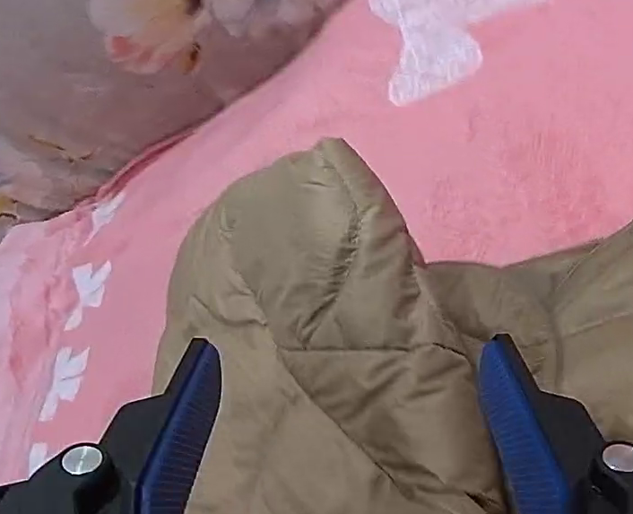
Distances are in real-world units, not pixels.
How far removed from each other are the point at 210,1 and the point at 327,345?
590 millimetres

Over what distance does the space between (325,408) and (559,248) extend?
207 millimetres

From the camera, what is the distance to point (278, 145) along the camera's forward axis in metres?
0.621

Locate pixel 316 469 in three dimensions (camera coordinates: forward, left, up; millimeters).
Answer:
(195, 1, -79)

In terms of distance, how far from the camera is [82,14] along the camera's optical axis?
0.621 m

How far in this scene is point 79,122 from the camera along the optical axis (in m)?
0.781

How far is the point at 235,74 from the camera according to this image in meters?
0.769

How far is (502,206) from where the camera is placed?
0.382 metres

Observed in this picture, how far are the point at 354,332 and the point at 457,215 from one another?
0.751 feet

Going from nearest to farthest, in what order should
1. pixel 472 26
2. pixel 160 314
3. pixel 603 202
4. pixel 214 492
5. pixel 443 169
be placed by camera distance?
pixel 214 492 < pixel 603 202 < pixel 443 169 < pixel 472 26 < pixel 160 314

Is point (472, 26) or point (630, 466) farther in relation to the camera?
point (472, 26)

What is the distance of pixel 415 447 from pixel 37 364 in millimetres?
746

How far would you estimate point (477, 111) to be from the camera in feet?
1.488

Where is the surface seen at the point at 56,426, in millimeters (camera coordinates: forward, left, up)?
(624, 328, -218)

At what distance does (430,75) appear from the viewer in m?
0.527

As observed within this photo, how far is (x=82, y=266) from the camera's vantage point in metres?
0.813

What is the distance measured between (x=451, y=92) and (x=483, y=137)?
0.263 feet

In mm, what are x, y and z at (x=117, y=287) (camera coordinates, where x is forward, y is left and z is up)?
(720, 270, -44)

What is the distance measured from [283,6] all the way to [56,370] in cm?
59.5

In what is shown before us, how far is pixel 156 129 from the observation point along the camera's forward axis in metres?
0.830

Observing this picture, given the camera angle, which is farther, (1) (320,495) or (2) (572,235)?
(2) (572,235)

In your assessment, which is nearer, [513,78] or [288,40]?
[513,78]

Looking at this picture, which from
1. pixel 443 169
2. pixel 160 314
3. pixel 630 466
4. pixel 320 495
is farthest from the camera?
pixel 160 314
